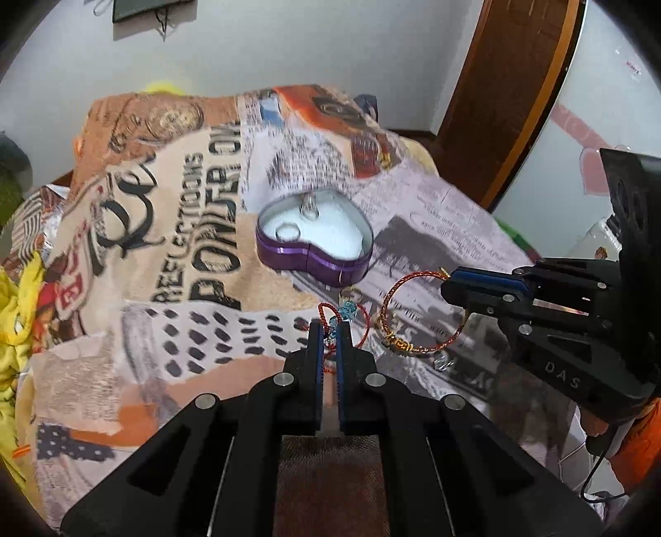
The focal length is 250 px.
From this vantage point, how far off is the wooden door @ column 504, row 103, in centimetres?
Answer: 121.7cm.
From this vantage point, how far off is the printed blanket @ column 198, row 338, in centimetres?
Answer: 13.7cm.
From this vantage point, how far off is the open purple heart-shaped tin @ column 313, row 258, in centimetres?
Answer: 20.2cm.
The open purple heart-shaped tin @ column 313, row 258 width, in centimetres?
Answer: 10.3cm.
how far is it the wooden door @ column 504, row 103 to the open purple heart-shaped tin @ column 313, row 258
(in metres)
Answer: 1.982m.
